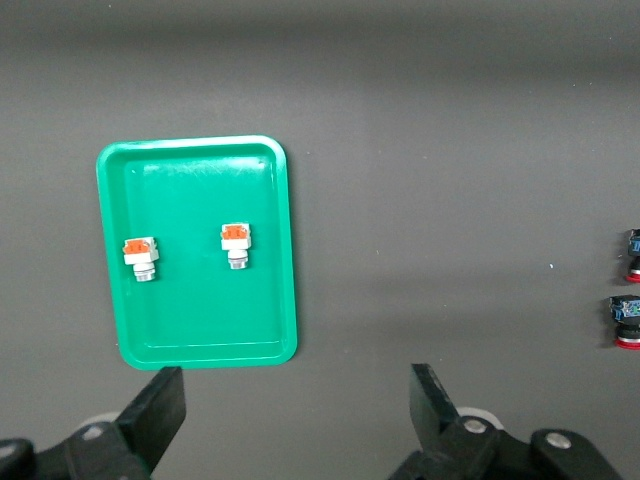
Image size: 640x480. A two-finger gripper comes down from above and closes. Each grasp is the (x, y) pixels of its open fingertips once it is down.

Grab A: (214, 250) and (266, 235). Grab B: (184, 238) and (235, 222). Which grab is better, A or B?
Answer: A

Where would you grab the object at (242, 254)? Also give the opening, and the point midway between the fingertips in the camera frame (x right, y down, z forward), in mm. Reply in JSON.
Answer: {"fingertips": [[219, 245], [259, 244]], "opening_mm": 59, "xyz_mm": [-122, 1, 569]}

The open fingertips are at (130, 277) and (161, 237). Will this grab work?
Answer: No

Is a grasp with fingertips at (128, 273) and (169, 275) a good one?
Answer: No

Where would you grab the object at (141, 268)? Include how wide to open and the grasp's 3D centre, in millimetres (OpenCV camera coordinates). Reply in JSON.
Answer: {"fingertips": [[130, 234], [159, 279]], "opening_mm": 79, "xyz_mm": [-263, 19, 570]}

